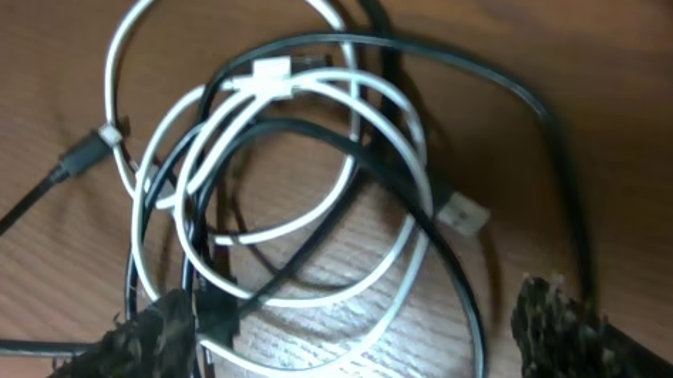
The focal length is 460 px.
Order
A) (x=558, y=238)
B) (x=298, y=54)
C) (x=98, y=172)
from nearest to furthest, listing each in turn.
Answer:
(x=558, y=238) < (x=298, y=54) < (x=98, y=172)

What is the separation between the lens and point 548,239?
14.2 cm

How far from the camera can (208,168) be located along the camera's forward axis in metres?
0.160

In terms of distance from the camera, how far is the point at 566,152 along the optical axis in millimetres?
140

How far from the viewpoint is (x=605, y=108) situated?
0.137 meters

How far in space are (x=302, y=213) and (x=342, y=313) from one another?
0.123ft

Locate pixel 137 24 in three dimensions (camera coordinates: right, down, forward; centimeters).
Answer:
(-8.5, -7.0, 19.3)

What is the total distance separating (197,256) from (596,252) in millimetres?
131

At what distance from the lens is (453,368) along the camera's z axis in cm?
15.1

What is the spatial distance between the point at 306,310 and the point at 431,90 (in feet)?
0.290

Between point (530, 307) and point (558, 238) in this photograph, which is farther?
point (558, 238)

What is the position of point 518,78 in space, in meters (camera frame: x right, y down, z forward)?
(0.058, -0.035, 0.145)

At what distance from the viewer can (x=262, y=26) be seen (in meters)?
0.174

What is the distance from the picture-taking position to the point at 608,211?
13.7cm

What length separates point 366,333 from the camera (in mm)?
160

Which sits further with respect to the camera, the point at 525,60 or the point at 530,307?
the point at 525,60

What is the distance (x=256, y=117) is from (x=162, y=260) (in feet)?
0.229

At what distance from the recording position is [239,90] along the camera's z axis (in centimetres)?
15.8

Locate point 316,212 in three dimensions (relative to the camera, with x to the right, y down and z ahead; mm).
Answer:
(-7, 8, 163)

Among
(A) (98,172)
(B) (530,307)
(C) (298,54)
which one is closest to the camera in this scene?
(B) (530,307)

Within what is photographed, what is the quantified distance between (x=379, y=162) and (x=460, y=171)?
0.028m

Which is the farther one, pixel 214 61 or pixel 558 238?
pixel 214 61

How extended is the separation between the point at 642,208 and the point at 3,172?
0.847ft
